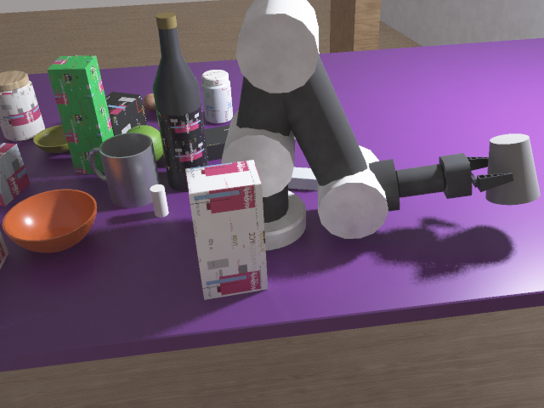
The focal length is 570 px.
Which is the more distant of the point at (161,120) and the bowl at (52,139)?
The bowl at (52,139).
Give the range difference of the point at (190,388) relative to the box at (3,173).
Approx. 70.0 centimeters.
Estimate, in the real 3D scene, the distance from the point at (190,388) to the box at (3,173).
Approx. 94.7 centimeters.
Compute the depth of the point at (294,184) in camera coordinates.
Approx. 101.0 centimeters.
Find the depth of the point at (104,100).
Approx. 106.2 centimeters.
